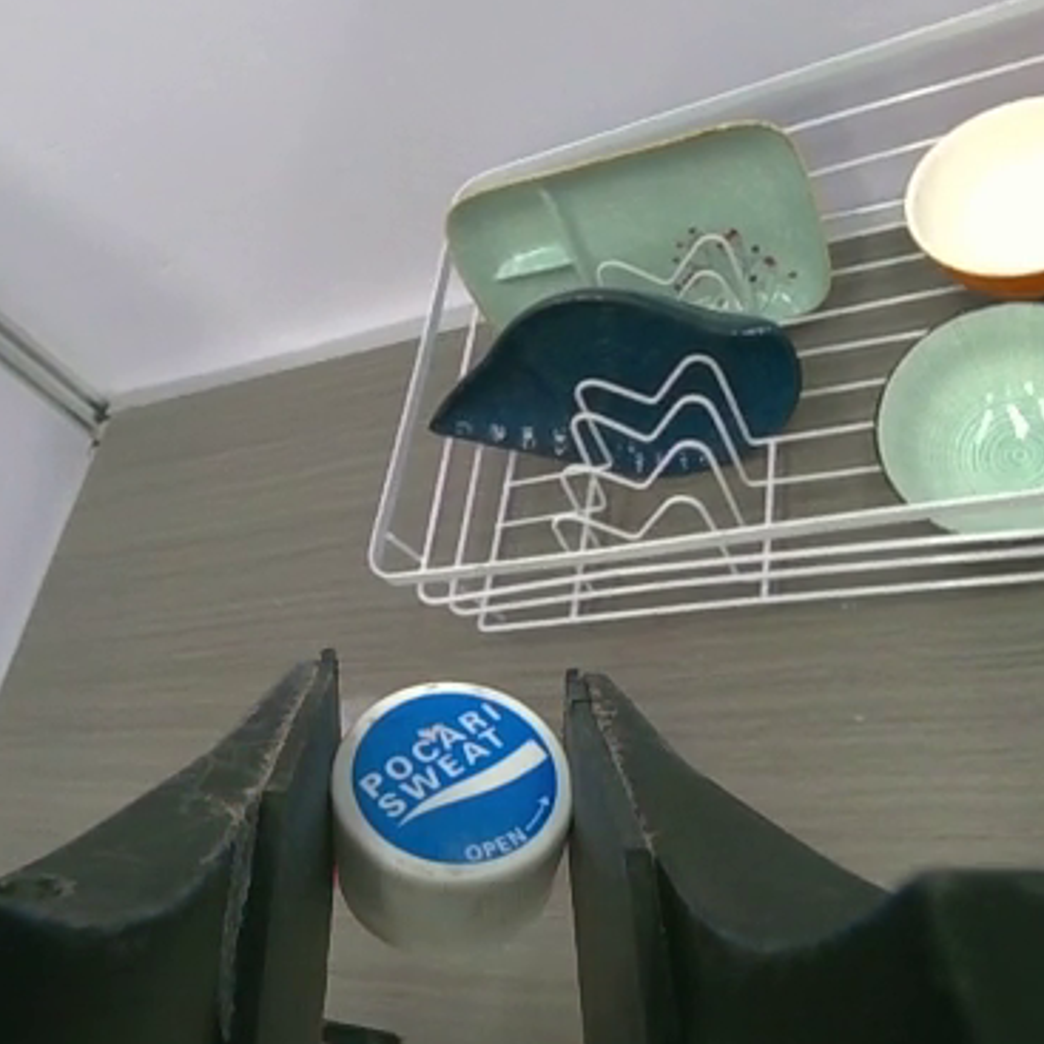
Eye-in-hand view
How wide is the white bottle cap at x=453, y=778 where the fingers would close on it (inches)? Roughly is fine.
1 inch.
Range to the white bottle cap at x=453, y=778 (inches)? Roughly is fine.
5 inches.
